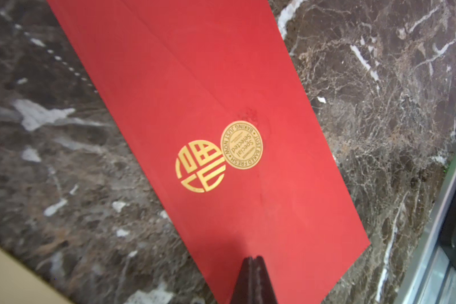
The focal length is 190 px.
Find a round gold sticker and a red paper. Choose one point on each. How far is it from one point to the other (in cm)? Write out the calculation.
Round gold sticker: pixel (241, 145), depth ≈ 11.1 cm
Red paper: pixel (223, 92), depth ≈ 10.9 cm
Difference across the image ≈ 3.0 cm
Depth difference = 11.1 - 10.9 = 0.2 cm
Distance = √(difference across the image² + depth difference²) = √(3.0² + 0.2²) = 3.0 cm
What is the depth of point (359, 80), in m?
0.161
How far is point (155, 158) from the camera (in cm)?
9.3
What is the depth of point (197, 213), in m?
0.099
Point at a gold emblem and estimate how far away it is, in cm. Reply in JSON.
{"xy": [200, 166], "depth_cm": 10.1}
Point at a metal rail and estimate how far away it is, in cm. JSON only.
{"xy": [433, 273], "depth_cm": 18.2}
